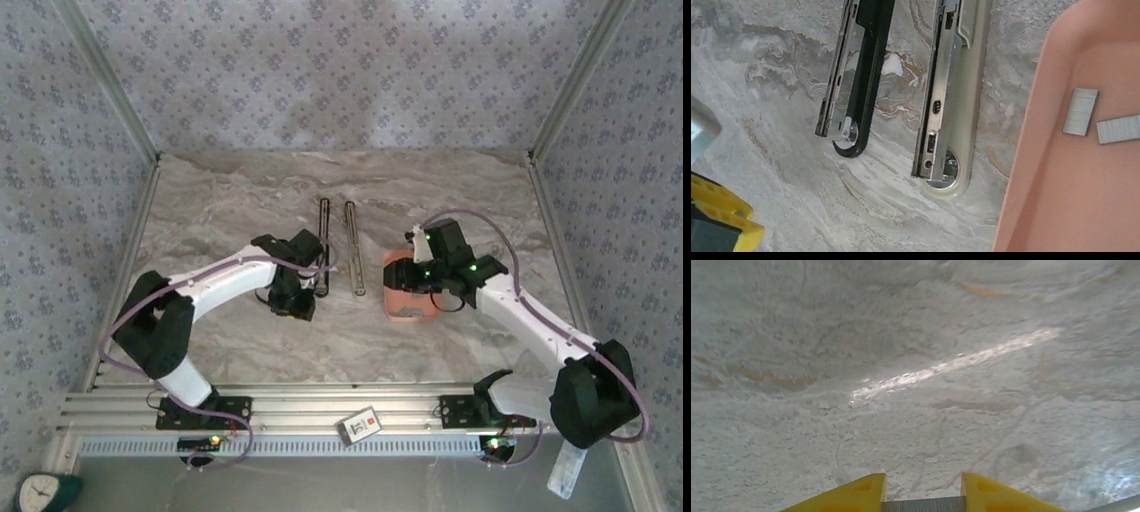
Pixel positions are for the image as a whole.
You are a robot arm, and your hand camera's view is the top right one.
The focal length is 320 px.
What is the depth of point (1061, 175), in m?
0.185
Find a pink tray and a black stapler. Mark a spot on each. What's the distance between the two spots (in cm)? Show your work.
Pink tray: at (1040, 186), depth ≈ 19.1 cm
Black stapler: at (869, 55), depth ≈ 26.2 cm
Gap in the image plane ≈ 15.0 cm
Depth gap = 26.2 - 19.1 = 7.1 cm
Distance = √(gap in the image plane² + depth gap²) = √(15.0² + 7.1²) = 16.6 cm
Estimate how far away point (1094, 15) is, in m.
0.152
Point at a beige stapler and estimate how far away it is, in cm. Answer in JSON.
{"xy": [958, 79], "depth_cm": 20.8}
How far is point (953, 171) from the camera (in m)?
0.219
